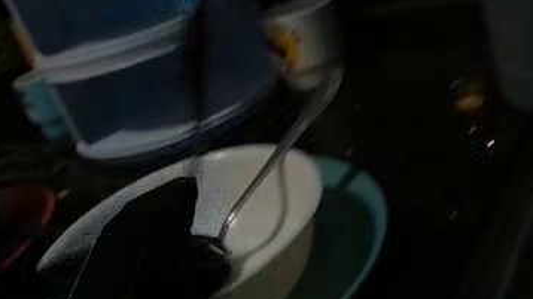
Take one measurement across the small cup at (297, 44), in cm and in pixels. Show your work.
Real size: about 7.0 cm
Opposite edges: (273, 51), (339, 34)
Apparent size = sqrt((339 - 273)^2 + (51 - 34)^2) = 68 px
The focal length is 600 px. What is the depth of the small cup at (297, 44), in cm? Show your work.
Depth = focal length * real size / apparent size = 600 * 7.0 / 68 = 61.8 cm
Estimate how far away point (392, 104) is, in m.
0.514
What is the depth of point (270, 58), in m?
0.627
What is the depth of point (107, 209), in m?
0.363
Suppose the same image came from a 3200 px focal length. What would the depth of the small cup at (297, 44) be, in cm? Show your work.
Depth = focal length * real size / apparent size = 3200 * 7.0 / 68 = 329.4 cm
